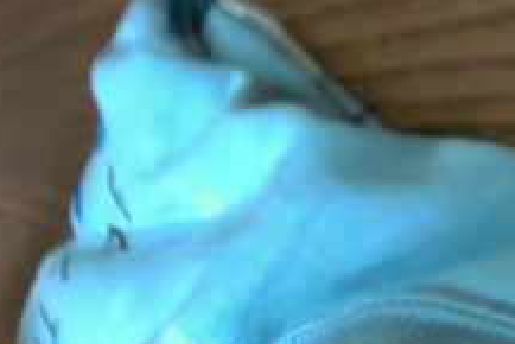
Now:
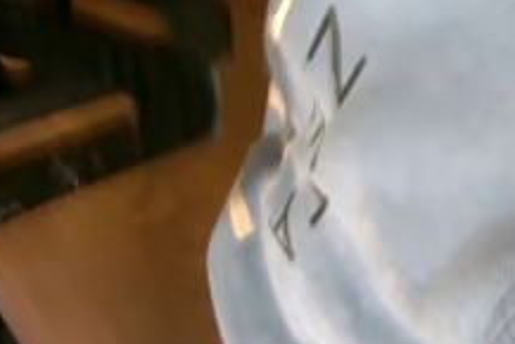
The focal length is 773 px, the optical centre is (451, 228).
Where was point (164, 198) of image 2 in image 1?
out of view
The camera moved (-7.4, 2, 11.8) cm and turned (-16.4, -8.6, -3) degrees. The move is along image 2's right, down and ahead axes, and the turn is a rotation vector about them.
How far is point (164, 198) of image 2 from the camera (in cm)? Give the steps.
Match in image 1: out of view, so can't triangulate
Depth by eye ≈ 32.0 cm
